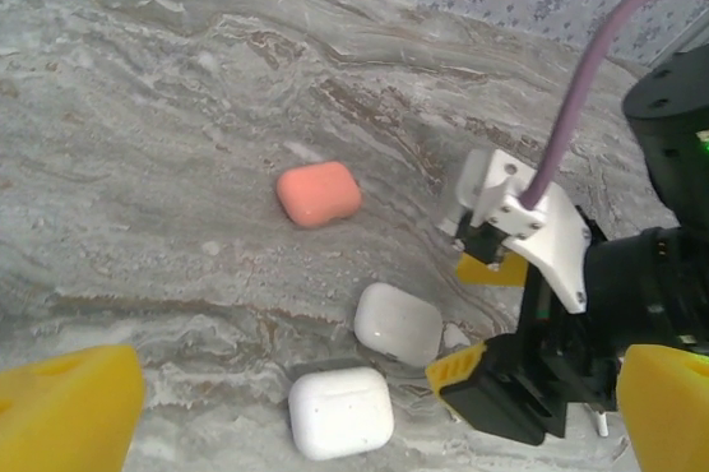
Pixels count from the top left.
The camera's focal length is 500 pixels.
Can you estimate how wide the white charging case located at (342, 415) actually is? around 5.8 centimetres
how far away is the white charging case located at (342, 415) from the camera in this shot around 27.1 centimetres
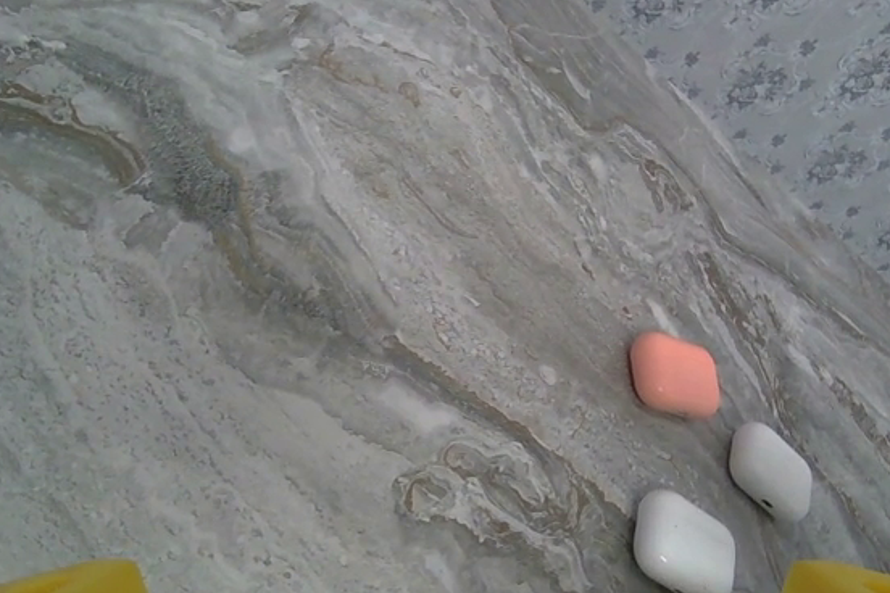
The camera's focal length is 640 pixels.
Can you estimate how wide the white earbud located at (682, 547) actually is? around 5.7 centimetres
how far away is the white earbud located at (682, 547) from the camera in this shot around 29.6 centimetres
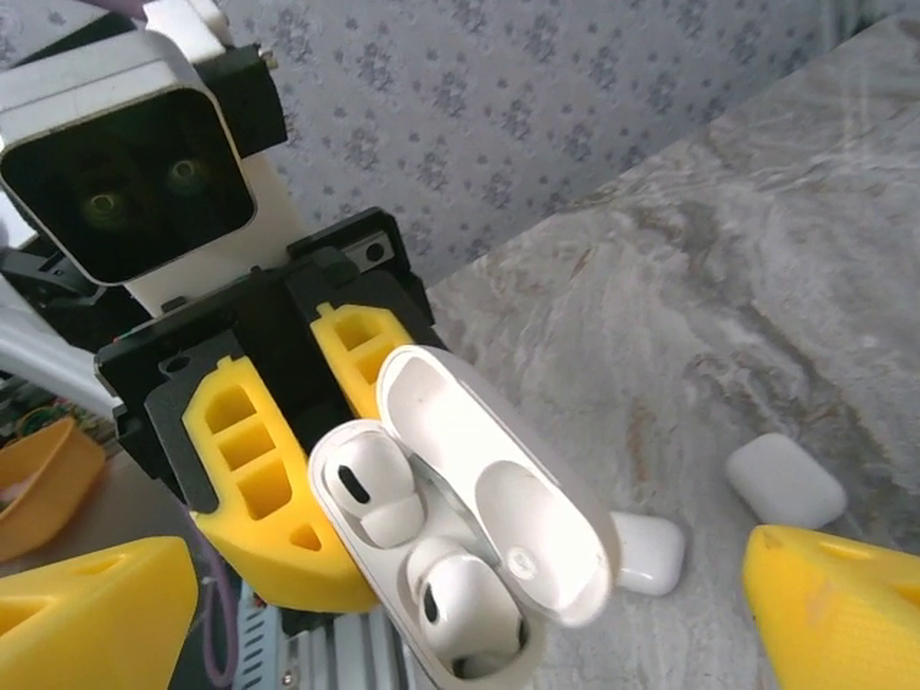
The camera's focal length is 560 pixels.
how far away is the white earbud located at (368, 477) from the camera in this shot around 10.3 centimetres
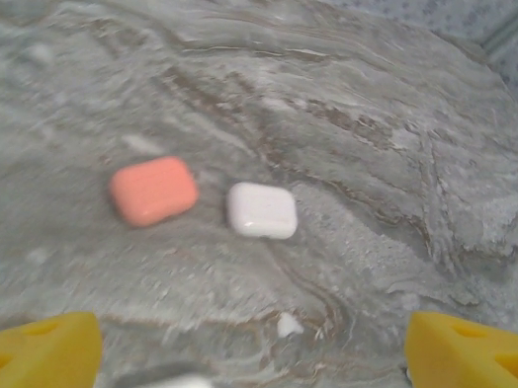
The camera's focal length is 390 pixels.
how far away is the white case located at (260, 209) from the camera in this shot around 30.4 centimetres
